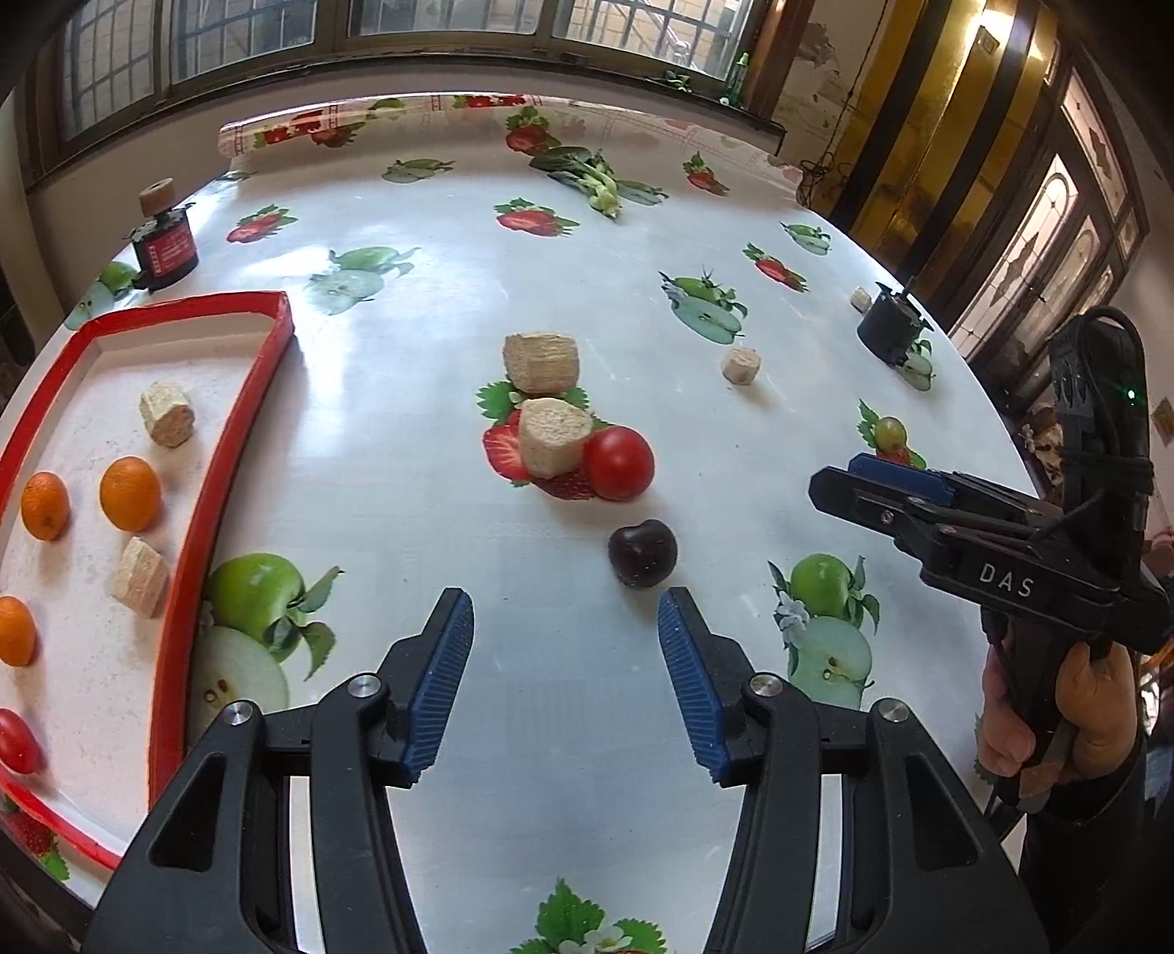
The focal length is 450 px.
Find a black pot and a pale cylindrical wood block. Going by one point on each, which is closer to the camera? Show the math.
Black pot: at (892, 326), depth ~ 33.8 cm
Pale cylindrical wood block: at (551, 439), depth ~ 18.7 cm
Depths: 18.7 < 33.8
Answer: pale cylindrical wood block
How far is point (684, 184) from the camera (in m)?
0.534
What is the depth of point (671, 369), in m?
0.272
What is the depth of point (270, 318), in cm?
22.1
